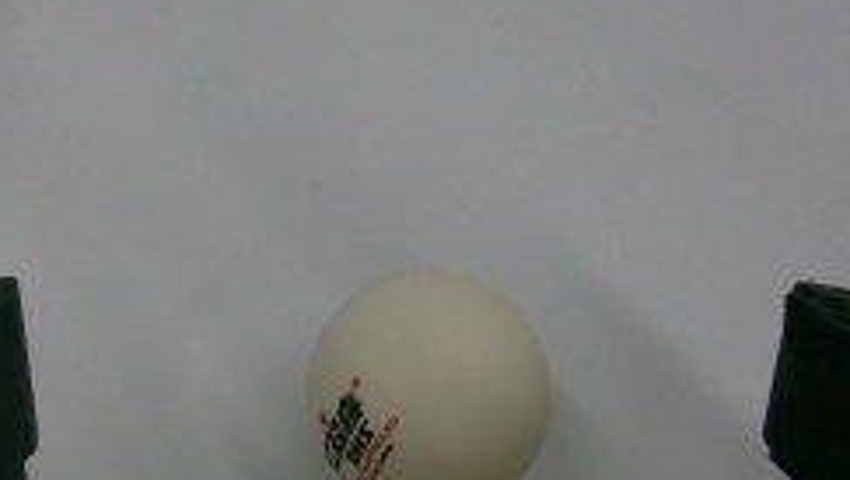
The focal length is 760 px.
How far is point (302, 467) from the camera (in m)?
0.138
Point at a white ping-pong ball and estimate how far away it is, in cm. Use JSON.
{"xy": [428, 397], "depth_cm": 10.8}
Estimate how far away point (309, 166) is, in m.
0.173
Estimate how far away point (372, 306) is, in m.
0.117
